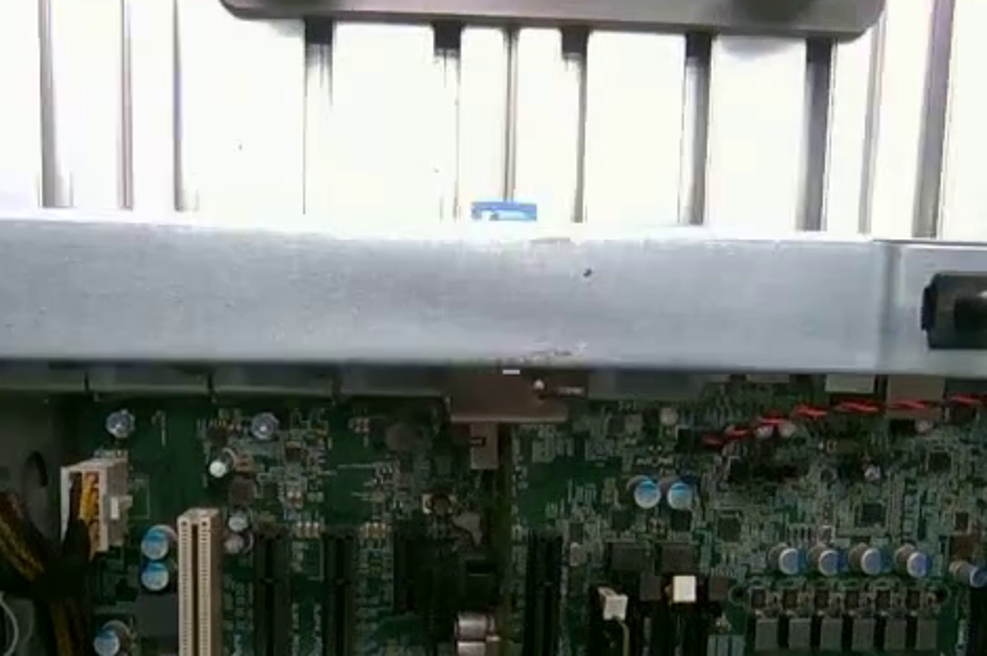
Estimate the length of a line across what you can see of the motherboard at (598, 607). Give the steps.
Actual size: about 27.3 cm
Opposite edges: (96, 603), (972, 610)
Size in the image = sqrt((972 - 96)^2 + (610 - 603)^2) = 876 px
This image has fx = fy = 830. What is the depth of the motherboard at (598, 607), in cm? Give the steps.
Depth = focal length * actual size / size in the image = 830 * 27.3 / 876 = 25.9 cm
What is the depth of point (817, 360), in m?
0.099
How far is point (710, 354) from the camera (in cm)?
9.8
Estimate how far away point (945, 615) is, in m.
0.263
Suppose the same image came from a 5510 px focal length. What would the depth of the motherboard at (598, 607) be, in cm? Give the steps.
Depth = focal length * actual size / size in the image = 5510 * 27.3 / 876 = 171.7 cm
